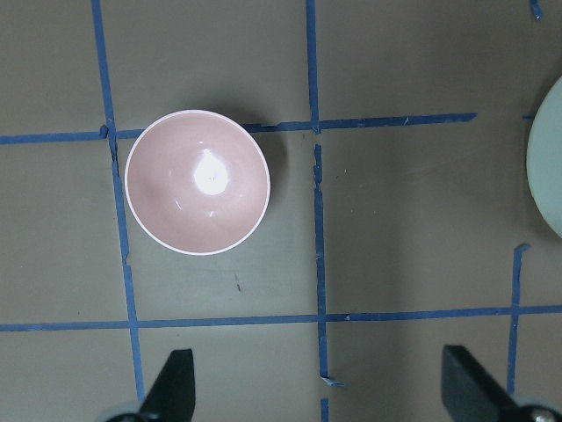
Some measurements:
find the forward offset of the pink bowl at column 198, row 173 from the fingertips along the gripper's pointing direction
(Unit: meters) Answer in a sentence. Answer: Only counting the approach direction, the pink bowl at column 198, row 173 is forward of the fingertip plane by 0.325 m.
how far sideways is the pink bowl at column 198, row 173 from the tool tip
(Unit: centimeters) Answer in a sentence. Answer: The left-right offset of the pink bowl at column 198, row 173 with respect to the end effector is 11.3 cm left.
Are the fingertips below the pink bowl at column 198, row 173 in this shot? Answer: Yes.
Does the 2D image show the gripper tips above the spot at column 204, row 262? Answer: No.
